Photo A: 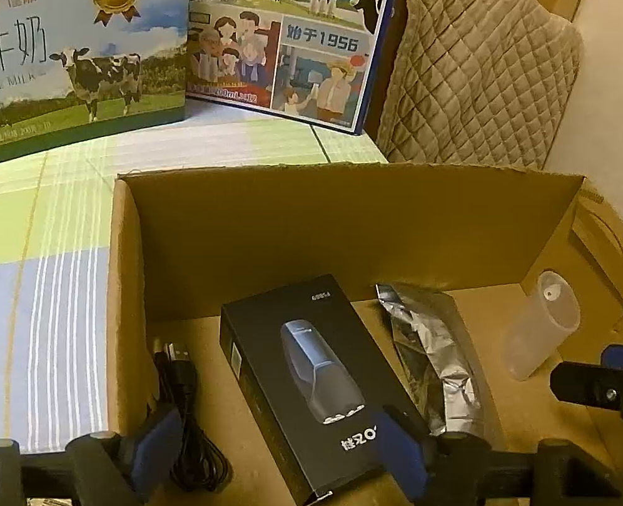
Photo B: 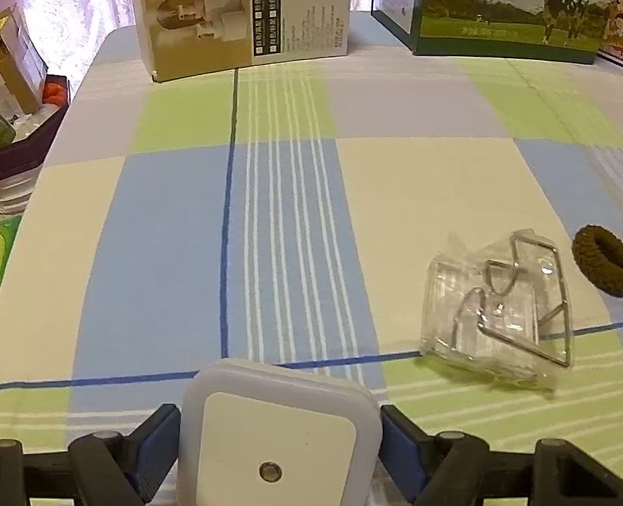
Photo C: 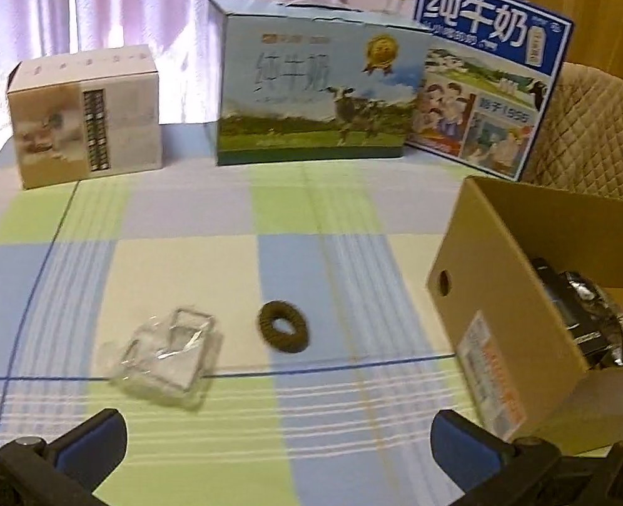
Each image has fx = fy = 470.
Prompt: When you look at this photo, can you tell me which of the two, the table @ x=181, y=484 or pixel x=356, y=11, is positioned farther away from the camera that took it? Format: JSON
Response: {"answer": "pixel x=356, y=11"}

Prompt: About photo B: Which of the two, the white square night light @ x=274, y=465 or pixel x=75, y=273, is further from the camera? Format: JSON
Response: {"answer": "pixel x=75, y=273"}

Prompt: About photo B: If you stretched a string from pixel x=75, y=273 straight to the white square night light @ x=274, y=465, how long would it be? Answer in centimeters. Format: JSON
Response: {"answer_cm": 16.7}

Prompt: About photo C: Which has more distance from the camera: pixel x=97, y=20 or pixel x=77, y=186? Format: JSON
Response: {"answer": "pixel x=97, y=20"}

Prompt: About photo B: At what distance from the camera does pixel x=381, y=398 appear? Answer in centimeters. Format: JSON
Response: {"answer_cm": 18.9}

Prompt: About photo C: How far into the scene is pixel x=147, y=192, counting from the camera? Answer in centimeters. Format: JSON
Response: {"answer_cm": 49.7}

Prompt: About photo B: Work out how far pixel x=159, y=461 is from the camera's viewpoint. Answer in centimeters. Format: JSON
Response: {"answer_cm": 10.5}

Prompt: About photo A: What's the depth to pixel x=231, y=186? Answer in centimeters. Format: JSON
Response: {"answer_cm": 23.5}

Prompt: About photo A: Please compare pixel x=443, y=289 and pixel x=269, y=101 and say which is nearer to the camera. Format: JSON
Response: {"answer": "pixel x=443, y=289"}

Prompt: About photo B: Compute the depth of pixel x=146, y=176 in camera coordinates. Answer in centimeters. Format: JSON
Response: {"answer_cm": 28.0}

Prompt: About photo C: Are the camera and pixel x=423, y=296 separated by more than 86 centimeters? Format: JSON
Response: {"answer": false}

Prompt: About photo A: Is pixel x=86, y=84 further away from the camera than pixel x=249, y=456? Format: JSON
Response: {"answer": true}

